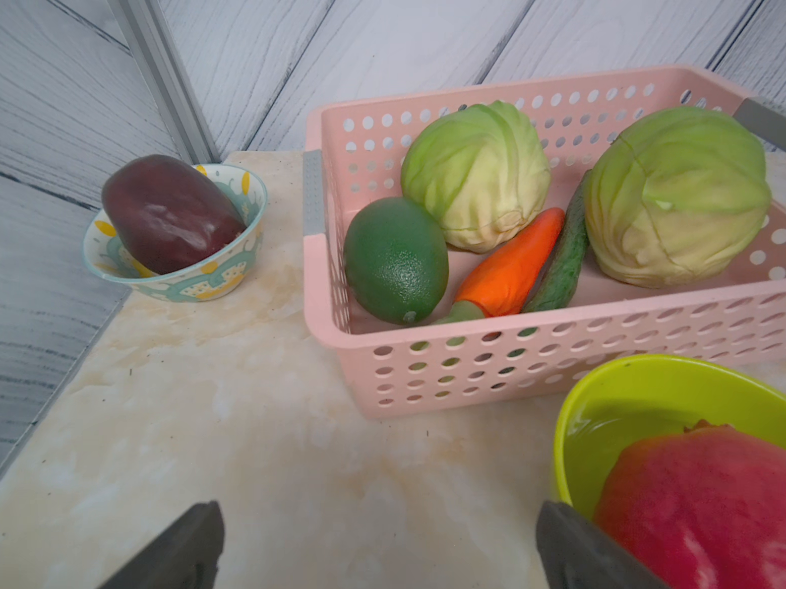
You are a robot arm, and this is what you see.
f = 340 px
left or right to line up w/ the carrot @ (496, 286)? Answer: right
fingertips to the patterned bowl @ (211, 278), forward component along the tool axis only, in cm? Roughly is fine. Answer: 13 centimeters
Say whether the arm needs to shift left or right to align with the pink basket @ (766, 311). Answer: right
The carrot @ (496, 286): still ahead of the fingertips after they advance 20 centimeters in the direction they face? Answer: no
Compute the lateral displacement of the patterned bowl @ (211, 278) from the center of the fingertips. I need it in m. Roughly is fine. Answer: 0.10 meters left
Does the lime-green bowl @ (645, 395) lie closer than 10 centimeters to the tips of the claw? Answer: no
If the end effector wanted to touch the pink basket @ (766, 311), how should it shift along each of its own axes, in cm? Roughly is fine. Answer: 16 centimeters right; 3 centimeters up; 6 centimeters forward
